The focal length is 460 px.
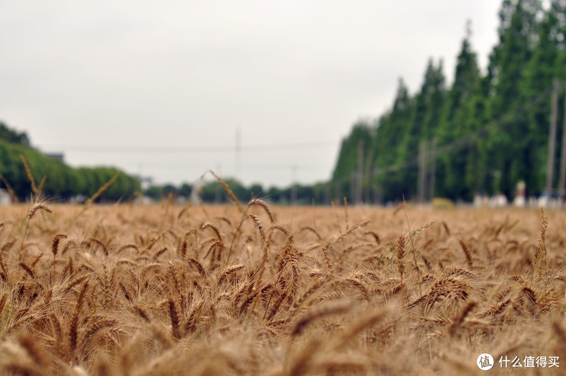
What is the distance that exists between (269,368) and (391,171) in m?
53.0

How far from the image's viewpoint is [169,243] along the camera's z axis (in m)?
2.36

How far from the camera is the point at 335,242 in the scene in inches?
87.3

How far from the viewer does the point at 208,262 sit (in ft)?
6.78

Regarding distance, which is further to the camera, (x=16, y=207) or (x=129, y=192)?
(x=129, y=192)

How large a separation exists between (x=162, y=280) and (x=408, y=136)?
48.2 metres

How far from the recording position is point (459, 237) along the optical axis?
2.67 metres

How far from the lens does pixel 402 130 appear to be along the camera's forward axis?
53.6 m

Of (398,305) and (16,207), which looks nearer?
(398,305)

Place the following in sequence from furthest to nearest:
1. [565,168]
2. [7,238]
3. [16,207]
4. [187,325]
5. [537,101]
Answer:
[537,101]
[565,168]
[16,207]
[7,238]
[187,325]

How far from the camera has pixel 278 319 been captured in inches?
54.1

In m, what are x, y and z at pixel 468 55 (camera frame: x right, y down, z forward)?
(15.89, -11.34, 39.31)

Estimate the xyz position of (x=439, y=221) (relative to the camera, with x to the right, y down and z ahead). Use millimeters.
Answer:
(1247, 266, 3650)

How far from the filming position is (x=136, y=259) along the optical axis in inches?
79.4

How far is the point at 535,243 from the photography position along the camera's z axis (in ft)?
9.82

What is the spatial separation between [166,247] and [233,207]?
382cm

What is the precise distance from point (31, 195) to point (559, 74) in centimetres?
2966

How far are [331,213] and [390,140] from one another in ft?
166

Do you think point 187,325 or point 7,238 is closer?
point 187,325

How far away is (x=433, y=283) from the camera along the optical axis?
1.53 metres

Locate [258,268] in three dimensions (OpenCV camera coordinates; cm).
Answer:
(-9, 28, 161)

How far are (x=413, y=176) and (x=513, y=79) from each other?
19.2m

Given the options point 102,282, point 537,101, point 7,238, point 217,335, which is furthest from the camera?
point 537,101
